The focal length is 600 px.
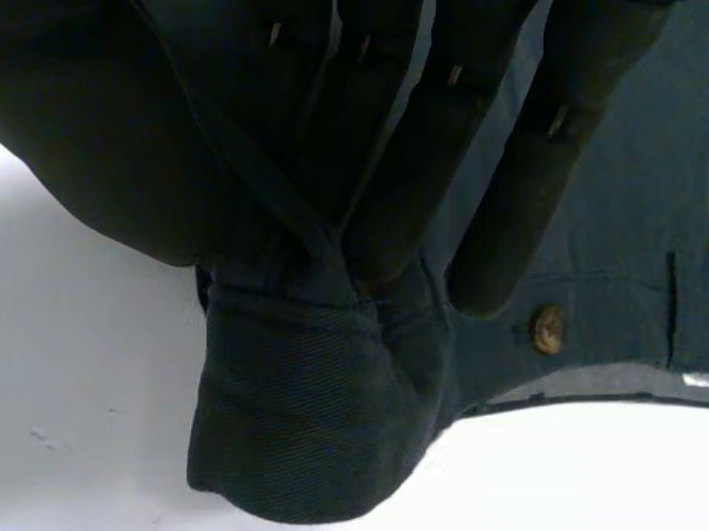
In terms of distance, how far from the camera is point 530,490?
0.227 meters

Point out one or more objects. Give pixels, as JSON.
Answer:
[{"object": "button", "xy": [548, 329]}]

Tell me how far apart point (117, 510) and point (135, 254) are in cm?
6.9

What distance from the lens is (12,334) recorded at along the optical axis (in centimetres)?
14.3

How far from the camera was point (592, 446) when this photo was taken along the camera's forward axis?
25.1 centimetres

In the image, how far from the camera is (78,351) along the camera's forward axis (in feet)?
0.494

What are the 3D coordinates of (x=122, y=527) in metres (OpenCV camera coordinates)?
(-0.060, 0.068, 0.147)

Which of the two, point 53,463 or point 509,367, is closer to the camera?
point 53,463

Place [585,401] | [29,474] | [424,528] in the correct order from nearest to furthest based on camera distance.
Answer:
[29,474] → [424,528] → [585,401]

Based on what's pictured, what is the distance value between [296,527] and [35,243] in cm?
10.9

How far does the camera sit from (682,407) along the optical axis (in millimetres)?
282

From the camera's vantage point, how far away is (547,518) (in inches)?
8.99

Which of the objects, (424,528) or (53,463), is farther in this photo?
(424,528)

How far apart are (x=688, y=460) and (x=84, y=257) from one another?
0.275 m

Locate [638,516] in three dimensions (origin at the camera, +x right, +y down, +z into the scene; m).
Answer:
(0.119, 0.106, 0.256)

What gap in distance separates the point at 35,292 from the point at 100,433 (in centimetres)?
4.1

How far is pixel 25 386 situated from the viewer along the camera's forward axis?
14.2 cm

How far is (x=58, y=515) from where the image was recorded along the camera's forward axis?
140 mm
